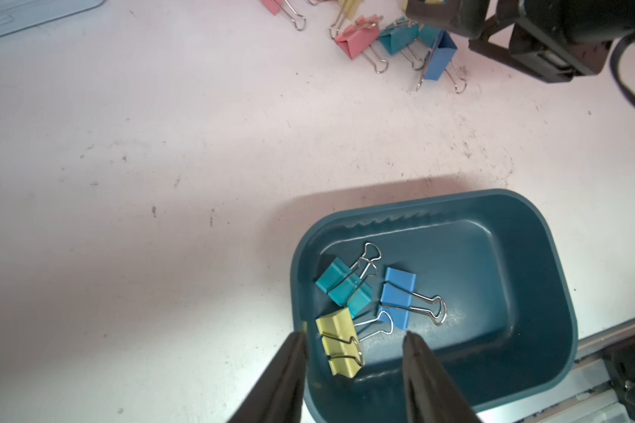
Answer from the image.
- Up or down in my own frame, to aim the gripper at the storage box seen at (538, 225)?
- Down.
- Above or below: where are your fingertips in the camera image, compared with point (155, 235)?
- Below.
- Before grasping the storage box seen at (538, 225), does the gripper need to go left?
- No.
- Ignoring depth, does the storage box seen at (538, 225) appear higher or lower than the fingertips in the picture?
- Higher.
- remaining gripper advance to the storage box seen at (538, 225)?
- 14.8 cm.
